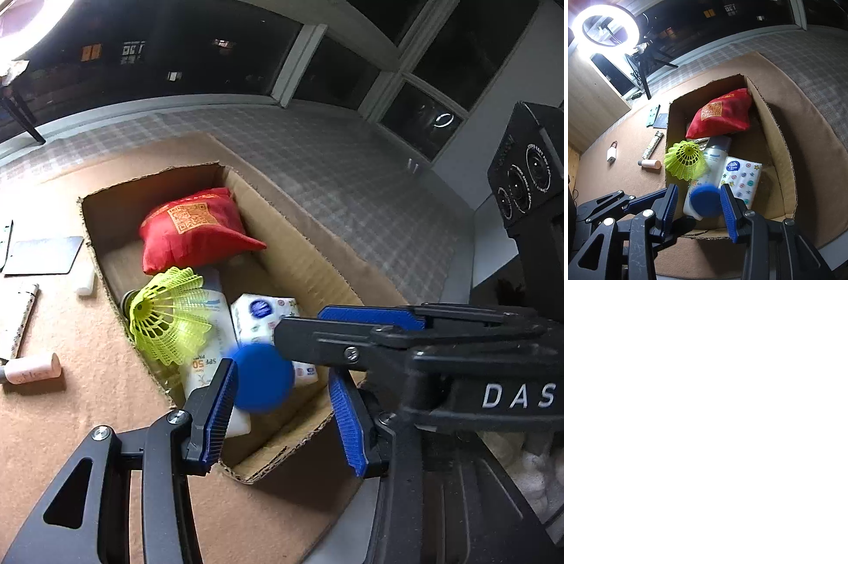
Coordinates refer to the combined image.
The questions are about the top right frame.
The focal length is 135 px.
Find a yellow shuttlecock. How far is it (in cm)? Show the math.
Pixel: (684, 163)
Opposite edges: (665, 169), (703, 154)
Apparent size = sqrt((703 - 665)^2 + (169 - 154)^2) = 41 px
Actual size ≈ 6.7 cm
Distance = focal length * actual size / apparent size = 135 * 6.7 / 41 = 22.1 cm
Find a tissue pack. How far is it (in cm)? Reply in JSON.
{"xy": [741, 176], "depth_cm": 18.1}
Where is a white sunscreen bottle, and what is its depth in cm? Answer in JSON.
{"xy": [713, 158], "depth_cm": 21.5}
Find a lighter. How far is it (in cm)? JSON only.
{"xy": [652, 147], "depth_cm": 34.5}
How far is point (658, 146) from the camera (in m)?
0.347
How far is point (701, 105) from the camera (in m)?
0.297
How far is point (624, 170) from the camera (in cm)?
37.7
